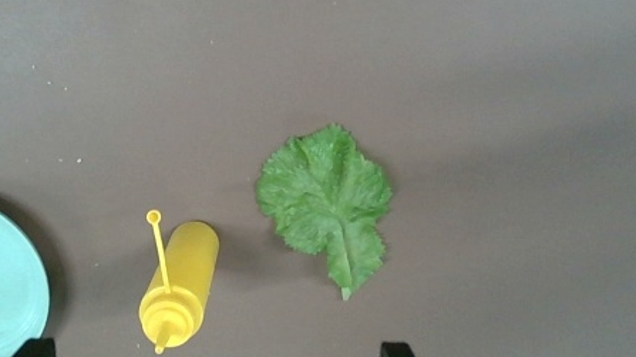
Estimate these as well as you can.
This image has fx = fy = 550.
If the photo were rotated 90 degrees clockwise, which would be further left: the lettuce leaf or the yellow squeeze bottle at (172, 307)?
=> the yellow squeeze bottle
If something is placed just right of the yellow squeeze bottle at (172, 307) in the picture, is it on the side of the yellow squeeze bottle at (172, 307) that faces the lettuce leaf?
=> yes
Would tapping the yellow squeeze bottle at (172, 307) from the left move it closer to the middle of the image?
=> yes
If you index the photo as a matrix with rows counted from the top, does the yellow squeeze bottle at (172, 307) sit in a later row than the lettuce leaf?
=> yes
